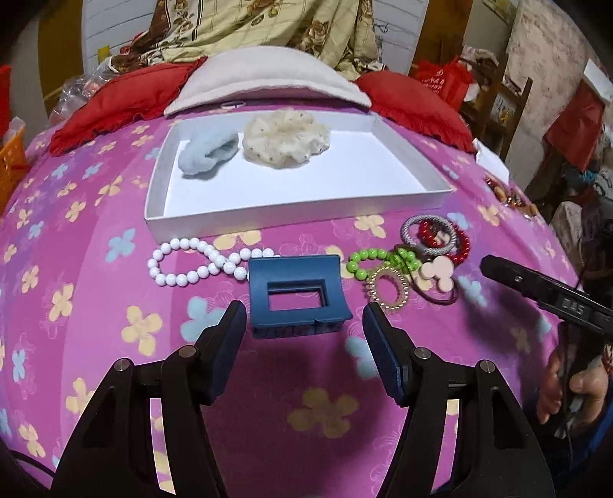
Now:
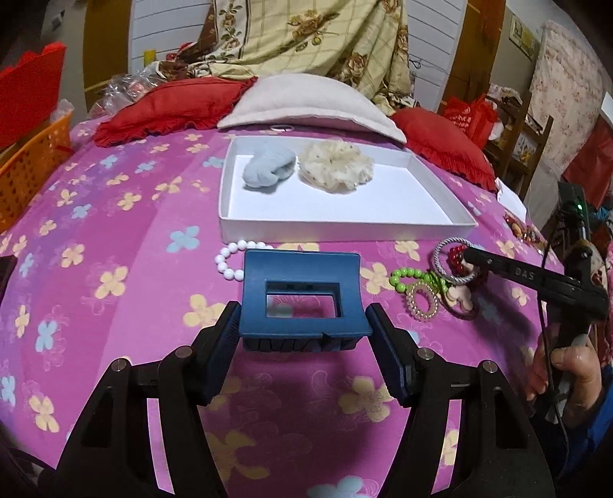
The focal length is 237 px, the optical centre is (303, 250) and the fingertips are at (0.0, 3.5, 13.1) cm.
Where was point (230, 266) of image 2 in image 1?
[162, 271]
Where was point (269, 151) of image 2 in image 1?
[204, 133]
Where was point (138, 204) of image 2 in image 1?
[83, 213]
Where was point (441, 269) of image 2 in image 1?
[412, 244]
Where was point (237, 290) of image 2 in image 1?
[171, 296]
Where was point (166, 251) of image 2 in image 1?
[105, 261]
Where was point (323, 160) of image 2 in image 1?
[267, 133]
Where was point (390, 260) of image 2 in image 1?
[348, 241]
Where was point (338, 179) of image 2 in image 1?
[283, 153]
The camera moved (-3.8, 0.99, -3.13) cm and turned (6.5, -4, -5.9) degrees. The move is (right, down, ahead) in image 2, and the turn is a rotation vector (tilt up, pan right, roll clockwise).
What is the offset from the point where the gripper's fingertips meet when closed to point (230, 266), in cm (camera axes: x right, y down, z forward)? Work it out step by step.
In image 1: (162, 271)
Lens distortion: too large to triangulate
Depth by eye ≈ 20.6 cm
Right of the camera ≈ -6.6 cm
Down from the camera ≈ 1.4 cm
Offset = (right, down, depth) − fingertips = (-6.6, 1.4, 20.6) − (0.0, 3.5, 13.1) = (-6.6, -2.1, 7.5) cm
Would the fingertips close on that exact spot? no
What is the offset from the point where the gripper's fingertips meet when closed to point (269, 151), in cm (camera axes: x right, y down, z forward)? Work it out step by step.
In image 1: (204, 133)
Lens distortion: too large to triangulate
Depth by eye ≈ 27.4 cm
Right of the camera ≈ -4.2 cm
Down from the camera ≈ -12.3 cm
Offset = (right, down, depth) − fingertips = (-4.2, -12.3, 27.4) − (0.0, 3.5, 13.1) = (-4.2, -15.8, 14.3) cm
Would the fingertips close on that exact spot? no
